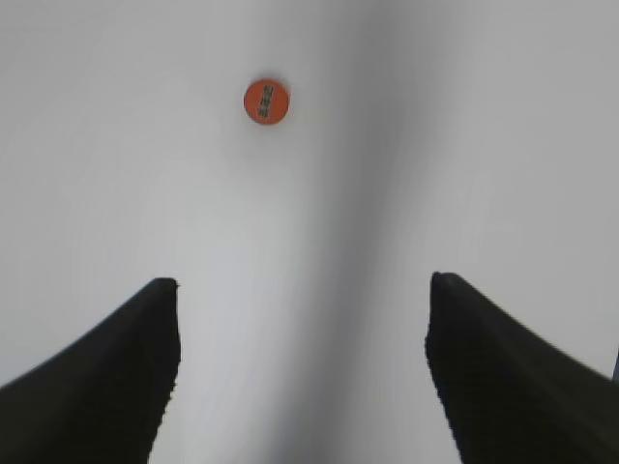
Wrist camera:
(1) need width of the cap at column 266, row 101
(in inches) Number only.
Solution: 1.2
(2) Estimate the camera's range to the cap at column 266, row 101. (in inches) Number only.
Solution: 11.8
